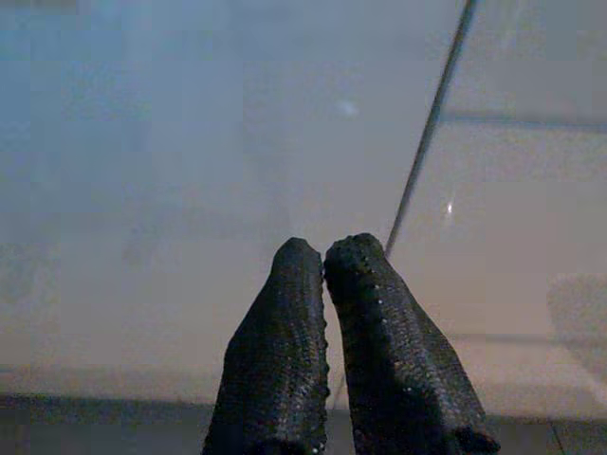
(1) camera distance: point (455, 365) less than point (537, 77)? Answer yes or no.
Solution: Yes.
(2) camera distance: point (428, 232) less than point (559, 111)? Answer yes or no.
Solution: No.
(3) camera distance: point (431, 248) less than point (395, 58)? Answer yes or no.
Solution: No.
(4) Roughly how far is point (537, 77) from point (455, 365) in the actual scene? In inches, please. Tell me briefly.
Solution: Measured in 3D, the distance from point (537, 77) to point (455, 365) is 9.2 inches.
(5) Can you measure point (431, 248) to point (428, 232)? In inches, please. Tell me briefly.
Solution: The distance from point (431, 248) to point (428, 232) is 0.9 inches.
